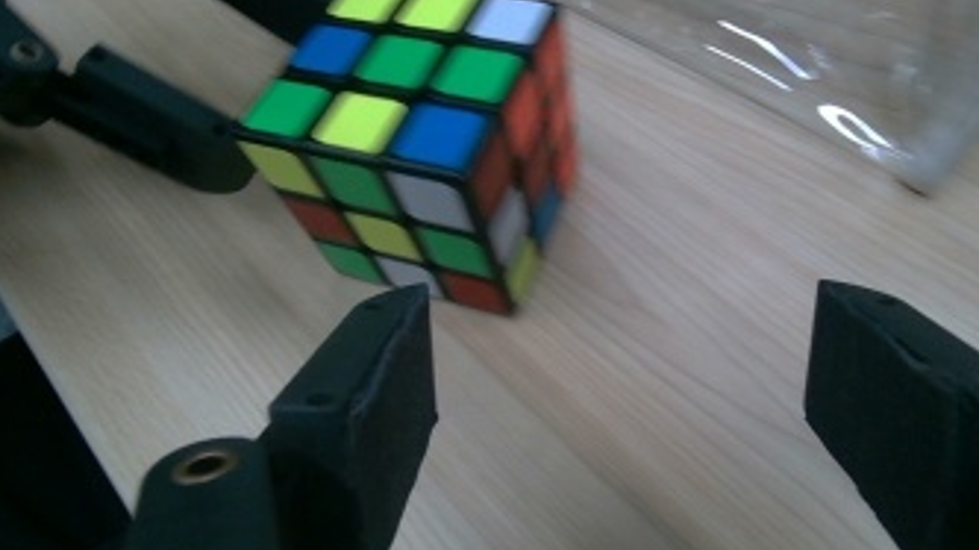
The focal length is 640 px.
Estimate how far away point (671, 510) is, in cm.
14.0
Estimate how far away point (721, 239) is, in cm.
17.5
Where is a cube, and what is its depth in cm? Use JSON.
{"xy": [416, 133], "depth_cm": 13.0}
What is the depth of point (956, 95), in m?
0.194
